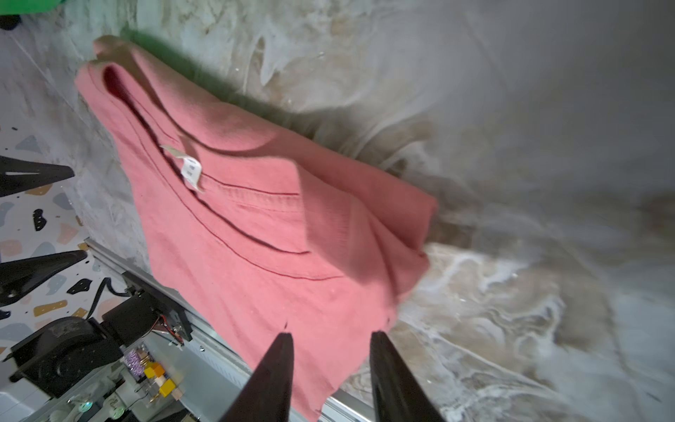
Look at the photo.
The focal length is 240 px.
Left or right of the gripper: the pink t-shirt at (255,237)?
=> Left.
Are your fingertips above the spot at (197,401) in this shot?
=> Yes.
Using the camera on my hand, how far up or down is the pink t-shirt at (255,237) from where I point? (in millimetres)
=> Up 3 millimeters.
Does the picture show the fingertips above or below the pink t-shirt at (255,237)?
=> Below.
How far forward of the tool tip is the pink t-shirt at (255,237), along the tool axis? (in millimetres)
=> 69 millimeters.
